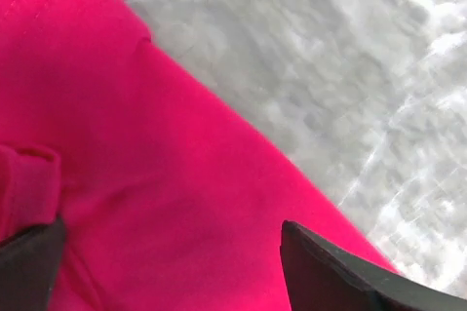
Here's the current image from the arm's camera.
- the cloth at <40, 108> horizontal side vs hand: Left.
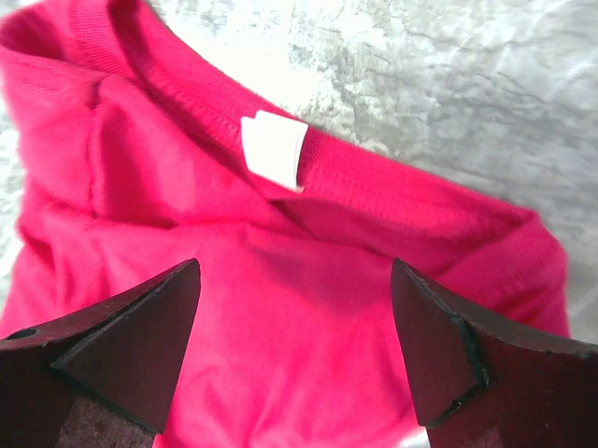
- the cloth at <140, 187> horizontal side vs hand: Left.
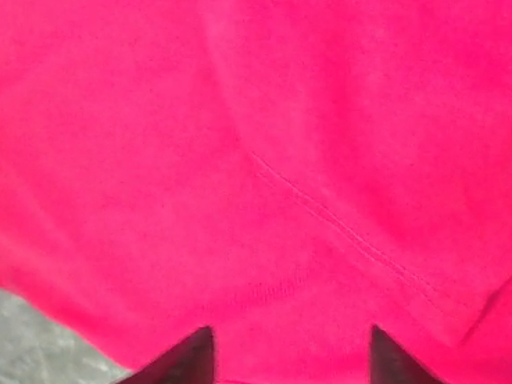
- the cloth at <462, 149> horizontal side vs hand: Right.
